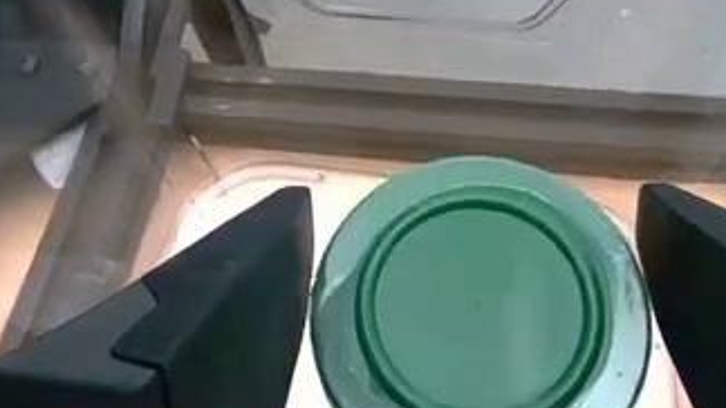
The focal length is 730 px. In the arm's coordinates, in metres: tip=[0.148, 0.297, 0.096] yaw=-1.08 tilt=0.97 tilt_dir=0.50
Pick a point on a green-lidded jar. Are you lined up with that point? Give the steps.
Green-lidded jar: at (485, 314)
Going straight down, the gripper lands at: (465, 223)
Error right in the picture ~ 0.000 m
Error up in the picture ~ -0.021 m
Picture right, in the arm's axes = (cos(yaw), sin(yaw)) = (cos(-1.08), sin(-1.08)) = (0.471, -0.882)
Picture up, in the arm's axes = (-sin(yaw), cos(yaw)) = (0.882, 0.471)
Move = error right * picture right + error up * picture up = 0.000 * (0.471, -0.882) + (-0.021) * (0.882, 0.471) = (-0.019, -0.010) m
Target = tip + move = (0.148, 0.297) + (-0.019, -0.010) = (0.129, 0.287) m
Length of the move = sqrt((-0.019)**2 + (-0.010)**2) = 0.021 m
Lined up (within 0.02 m)? 0.021 >= 0.02, so no
